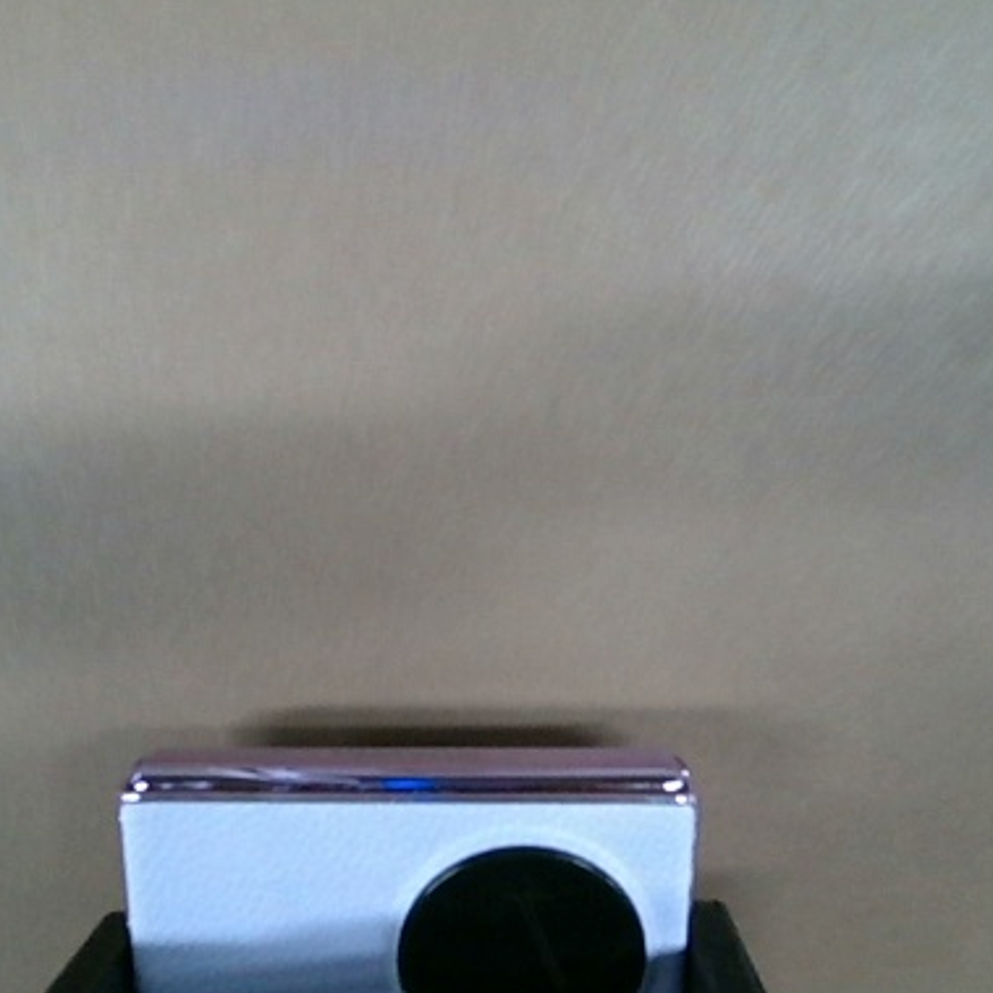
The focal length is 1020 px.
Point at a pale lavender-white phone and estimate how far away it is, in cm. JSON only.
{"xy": [410, 944], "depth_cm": 12.6}
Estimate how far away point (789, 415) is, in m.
0.14
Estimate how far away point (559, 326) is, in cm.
14.3
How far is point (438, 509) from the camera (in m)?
0.15
